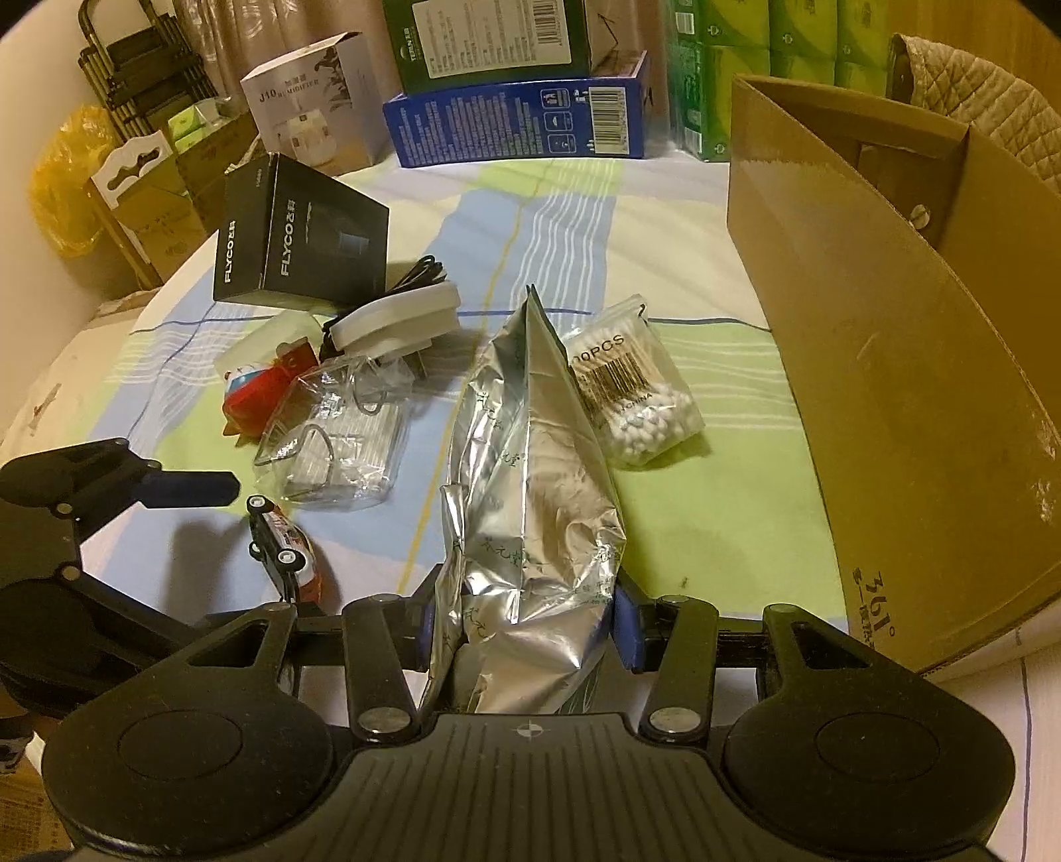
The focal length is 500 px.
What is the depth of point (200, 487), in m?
0.203
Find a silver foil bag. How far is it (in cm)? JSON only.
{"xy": [532, 519], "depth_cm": 12.8}
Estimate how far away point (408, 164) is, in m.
0.492
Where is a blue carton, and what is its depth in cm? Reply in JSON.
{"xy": [595, 115], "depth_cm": 40.0}
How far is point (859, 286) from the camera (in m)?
0.143
